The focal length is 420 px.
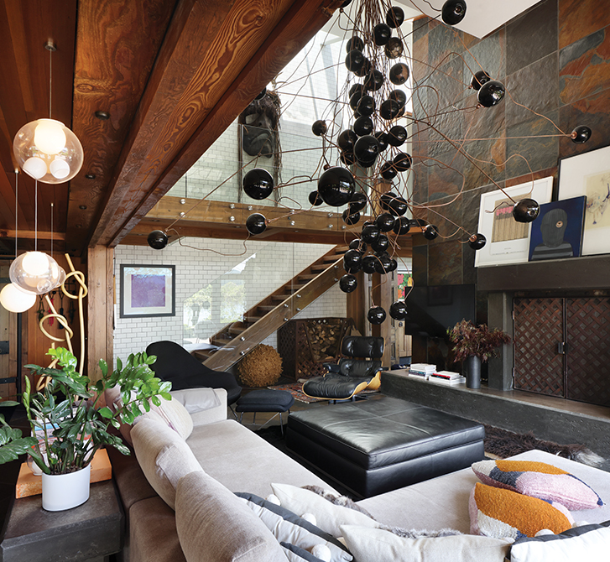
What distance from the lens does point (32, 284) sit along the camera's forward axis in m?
2.42

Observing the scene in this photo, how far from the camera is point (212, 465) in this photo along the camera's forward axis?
8.11ft

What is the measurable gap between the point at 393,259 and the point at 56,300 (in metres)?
5.45

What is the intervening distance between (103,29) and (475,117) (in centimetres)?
513

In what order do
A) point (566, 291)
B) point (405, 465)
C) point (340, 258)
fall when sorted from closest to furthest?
point (405, 465)
point (566, 291)
point (340, 258)

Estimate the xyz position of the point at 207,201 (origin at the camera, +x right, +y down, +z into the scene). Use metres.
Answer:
(-1.23, -1.00, 5.29)

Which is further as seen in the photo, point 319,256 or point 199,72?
point 319,256

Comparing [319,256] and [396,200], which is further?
[319,256]

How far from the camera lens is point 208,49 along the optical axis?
47.6 inches

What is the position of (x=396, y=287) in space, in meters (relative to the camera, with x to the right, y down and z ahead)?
(2.11, 0.14, 9.66)

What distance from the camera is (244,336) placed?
20.9 ft

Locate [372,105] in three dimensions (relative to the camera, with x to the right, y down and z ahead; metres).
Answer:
(0.40, -1.05, 2.49)

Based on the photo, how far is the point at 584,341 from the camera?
4078mm

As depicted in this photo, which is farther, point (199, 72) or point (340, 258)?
point (340, 258)

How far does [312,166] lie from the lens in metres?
6.88

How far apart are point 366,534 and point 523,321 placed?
416cm

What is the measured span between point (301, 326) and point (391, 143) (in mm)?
5467

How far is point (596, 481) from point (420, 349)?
156 inches

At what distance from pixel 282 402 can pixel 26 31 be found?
3.50m

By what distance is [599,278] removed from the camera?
3.69 meters

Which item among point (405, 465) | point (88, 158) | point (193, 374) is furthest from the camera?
point (193, 374)

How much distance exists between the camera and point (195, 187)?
17.5ft

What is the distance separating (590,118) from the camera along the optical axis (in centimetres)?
415
